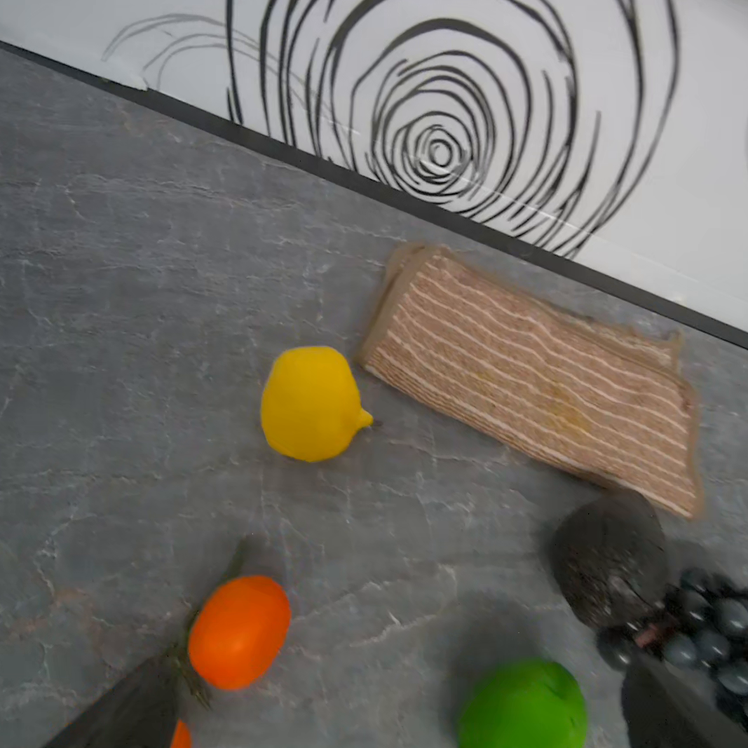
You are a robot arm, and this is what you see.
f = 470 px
measured fingertip distance to the avocado at (607, 558) = 17.8 cm
fingers to the lemon at (313, 405) forward along the tool axis = 14.0 cm
the lemon at (313, 405) sideways distance from gripper = left by 4.0 cm
